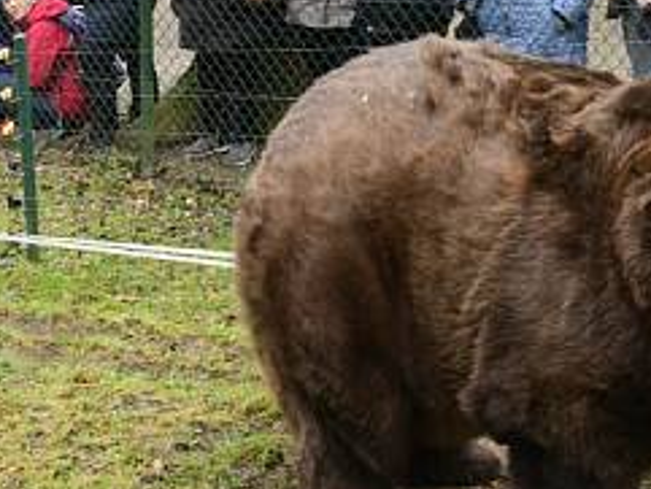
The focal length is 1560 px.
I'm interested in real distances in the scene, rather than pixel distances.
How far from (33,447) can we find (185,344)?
120 cm

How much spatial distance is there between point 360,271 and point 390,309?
0.51ft

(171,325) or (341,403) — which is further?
(171,325)

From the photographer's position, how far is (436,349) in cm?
474

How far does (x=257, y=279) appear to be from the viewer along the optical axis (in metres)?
4.94

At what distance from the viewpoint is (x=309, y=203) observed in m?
4.73

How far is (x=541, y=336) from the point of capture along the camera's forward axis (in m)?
4.43

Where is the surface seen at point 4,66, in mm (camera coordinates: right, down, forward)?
(-1997, -1106, 9553)

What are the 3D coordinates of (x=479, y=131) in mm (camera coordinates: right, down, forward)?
(455, -339, 4658)

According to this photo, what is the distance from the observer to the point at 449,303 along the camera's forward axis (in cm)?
463

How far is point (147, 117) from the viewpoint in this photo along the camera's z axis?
8995 mm

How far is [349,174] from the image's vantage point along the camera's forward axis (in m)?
4.71

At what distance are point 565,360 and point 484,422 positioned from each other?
0.38m

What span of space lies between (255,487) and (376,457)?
0.71m

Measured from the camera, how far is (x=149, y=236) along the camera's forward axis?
826 cm

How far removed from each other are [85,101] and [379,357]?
503cm

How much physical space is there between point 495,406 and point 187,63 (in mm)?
6408

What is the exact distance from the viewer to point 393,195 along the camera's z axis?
468cm

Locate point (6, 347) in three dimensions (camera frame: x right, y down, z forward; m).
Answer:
(-1.46, 0.47, 7.08)
